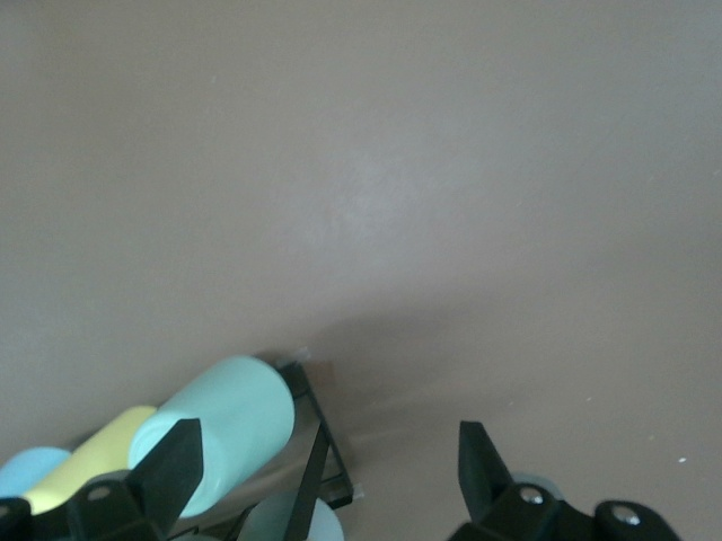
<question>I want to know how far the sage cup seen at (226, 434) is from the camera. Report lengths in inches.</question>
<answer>About 9.5 inches from the camera.</answer>
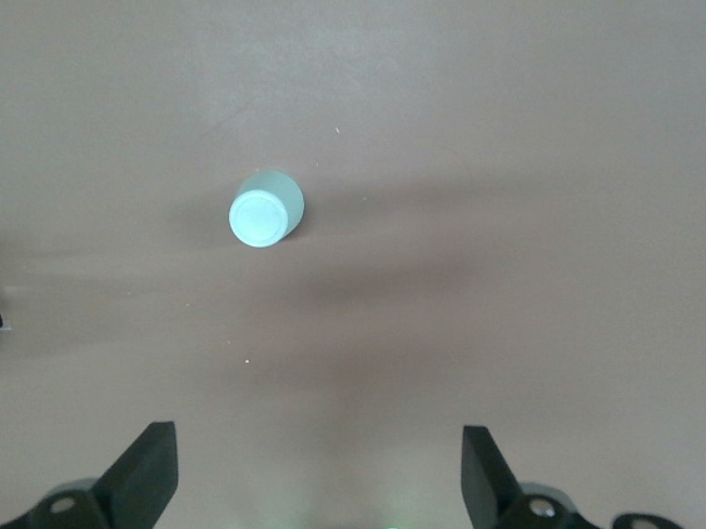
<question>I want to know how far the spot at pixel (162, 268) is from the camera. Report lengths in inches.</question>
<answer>About 22.2 inches from the camera.</answer>
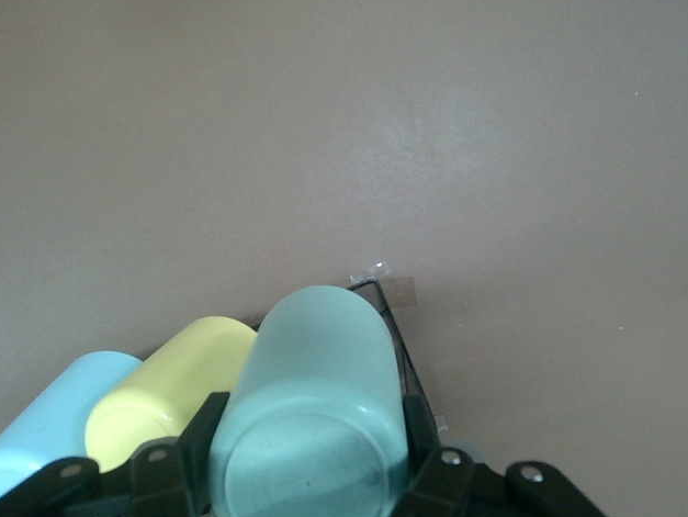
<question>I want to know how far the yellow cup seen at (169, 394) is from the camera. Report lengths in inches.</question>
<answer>About 8.1 inches from the camera.</answer>
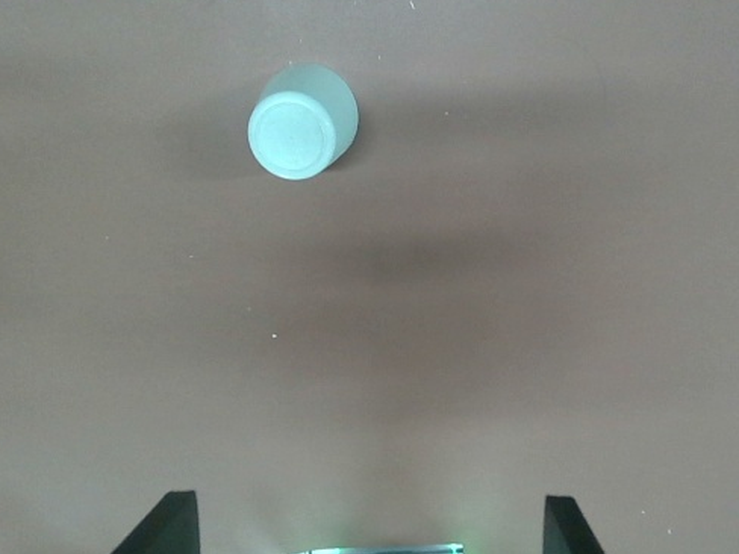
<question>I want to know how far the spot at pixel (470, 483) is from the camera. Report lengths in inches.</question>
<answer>About 23.9 inches from the camera.</answer>
